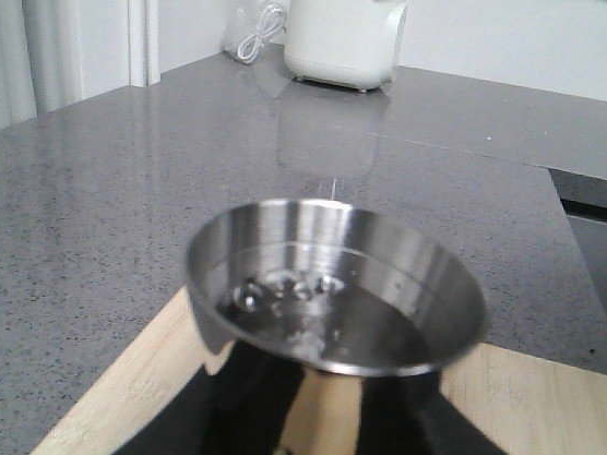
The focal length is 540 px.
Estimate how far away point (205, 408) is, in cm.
9.0
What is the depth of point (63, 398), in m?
0.285
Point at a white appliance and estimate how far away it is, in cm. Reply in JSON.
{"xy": [344, 34], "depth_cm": 92.7}
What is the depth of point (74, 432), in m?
0.246
